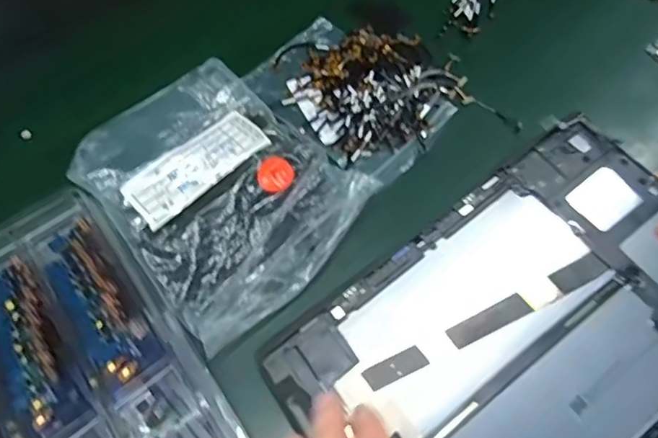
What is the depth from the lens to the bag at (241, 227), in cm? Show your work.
Edge pixels: (147, 97), (299, 293)
True size across the line of sight ≈ 16.4 cm
Size in pixels = √((299 − 147)² + (293 − 97)²) = 248 px
Focal length ≈ 560 px
Distance from the camera = focal length × true size ÷ size in pixels = 560 × 16.4 ÷ 248 = 37.0 cm
